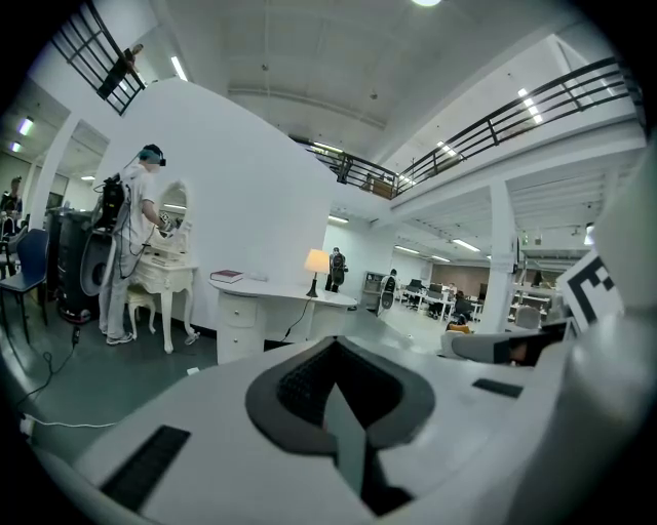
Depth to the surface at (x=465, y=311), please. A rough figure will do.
4.4 m.
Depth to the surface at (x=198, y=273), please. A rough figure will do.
1.3 m.
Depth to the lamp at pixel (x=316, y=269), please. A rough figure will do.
1.1 m.
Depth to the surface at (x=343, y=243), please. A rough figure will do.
4.7 m.
